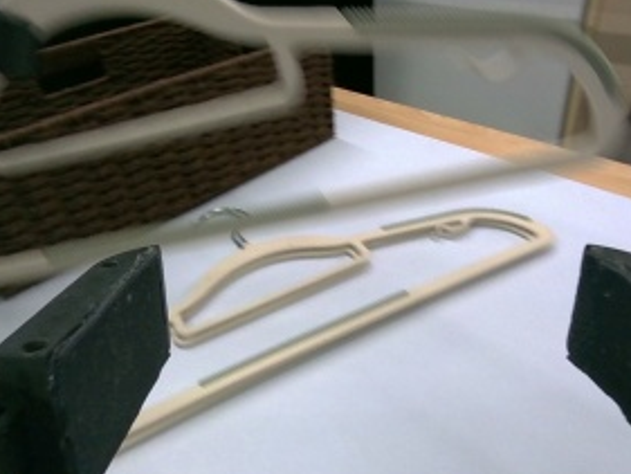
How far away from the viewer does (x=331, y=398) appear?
28.7 cm

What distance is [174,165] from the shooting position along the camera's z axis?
17.38 inches

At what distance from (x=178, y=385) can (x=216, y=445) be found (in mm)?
54

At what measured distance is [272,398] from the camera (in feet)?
0.956

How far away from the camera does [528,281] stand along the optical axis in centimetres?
34.4

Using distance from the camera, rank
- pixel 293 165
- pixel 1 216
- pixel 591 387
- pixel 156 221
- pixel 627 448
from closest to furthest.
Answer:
1. pixel 627 448
2. pixel 591 387
3. pixel 1 216
4. pixel 156 221
5. pixel 293 165

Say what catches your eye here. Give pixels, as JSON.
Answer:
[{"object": "lifted hanger", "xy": [299, 37]}]

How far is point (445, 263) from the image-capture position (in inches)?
14.61

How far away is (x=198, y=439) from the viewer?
0.275 metres

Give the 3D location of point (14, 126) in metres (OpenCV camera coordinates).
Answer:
(-0.351, -0.128, 0.573)

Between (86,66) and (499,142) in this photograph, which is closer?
(499,142)

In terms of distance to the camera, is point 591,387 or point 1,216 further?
point 1,216

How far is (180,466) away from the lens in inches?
10.36

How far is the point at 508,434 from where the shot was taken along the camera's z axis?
25.5 cm

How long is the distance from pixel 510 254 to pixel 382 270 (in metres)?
0.097

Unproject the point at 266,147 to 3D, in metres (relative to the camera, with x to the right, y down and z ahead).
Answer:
(-0.050, -0.092, 0.503)

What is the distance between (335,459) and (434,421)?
0.191ft

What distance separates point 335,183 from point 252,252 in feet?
0.417
